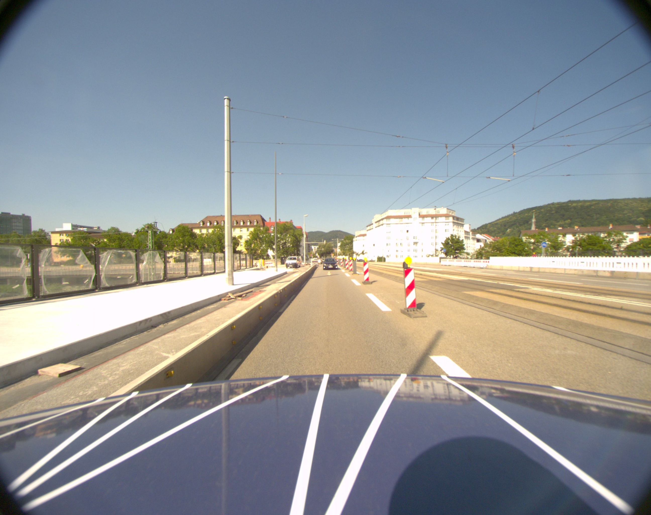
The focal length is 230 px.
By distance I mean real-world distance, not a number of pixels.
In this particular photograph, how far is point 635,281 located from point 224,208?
25.2 metres

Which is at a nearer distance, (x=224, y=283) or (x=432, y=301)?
(x=432, y=301)

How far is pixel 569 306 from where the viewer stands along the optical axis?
6181 millimetres

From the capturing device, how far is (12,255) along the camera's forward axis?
7.00 metres

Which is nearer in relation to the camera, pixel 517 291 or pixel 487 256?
pixel 517 291

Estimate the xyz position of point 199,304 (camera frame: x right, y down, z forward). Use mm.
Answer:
(-4321, 1521, 7778)

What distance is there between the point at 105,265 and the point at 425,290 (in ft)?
46.4

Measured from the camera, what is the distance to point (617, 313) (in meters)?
5.44

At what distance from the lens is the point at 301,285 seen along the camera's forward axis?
13173 millimetres

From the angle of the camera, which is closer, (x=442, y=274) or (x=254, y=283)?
(x=254, y=283)

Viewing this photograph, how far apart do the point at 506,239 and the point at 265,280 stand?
90.7 metres

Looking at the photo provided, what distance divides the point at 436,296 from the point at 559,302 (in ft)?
11.2

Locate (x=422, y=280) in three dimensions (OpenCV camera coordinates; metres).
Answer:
(5.59, 1.17, 13.40)

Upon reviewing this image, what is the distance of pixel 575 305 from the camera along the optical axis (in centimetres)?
637

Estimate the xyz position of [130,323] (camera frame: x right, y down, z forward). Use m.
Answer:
(-4.81, 1.55, 5.60)

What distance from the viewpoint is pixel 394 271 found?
20670 mm

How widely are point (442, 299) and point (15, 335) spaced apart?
36.7 feet

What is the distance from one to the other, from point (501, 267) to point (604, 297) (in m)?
20.9

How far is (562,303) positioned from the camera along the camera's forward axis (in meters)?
6.65

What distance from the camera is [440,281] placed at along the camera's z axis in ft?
42.0

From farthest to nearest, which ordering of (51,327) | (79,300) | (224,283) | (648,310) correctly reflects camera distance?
(224,283) → (79,300) → (648,310) → (51,327)

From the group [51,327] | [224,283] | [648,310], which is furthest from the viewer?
[224,283]

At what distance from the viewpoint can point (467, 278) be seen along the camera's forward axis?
14.0m
